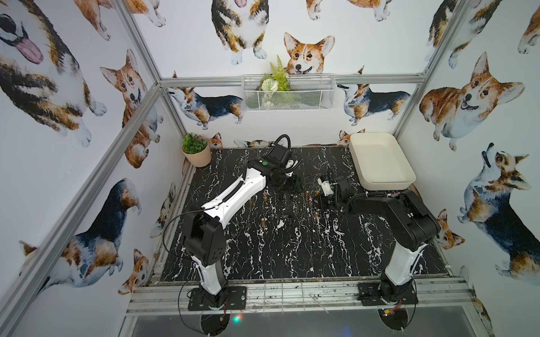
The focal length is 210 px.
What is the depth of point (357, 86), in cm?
99.9
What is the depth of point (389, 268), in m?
0.651
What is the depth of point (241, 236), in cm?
90.8
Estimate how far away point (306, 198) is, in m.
1.024
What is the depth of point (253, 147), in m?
1.269
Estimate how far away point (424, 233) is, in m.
0.508
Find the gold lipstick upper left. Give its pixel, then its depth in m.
(266, 202), 1.011 m
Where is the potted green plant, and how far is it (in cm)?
(196, 148), 105.1 cm
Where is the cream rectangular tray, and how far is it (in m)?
(376, 155), 1.106 m
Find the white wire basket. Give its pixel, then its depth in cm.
(267, 92), 85.9 cm
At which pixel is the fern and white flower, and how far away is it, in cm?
(274, 84), 82.7 cm
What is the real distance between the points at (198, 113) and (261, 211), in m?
0.599
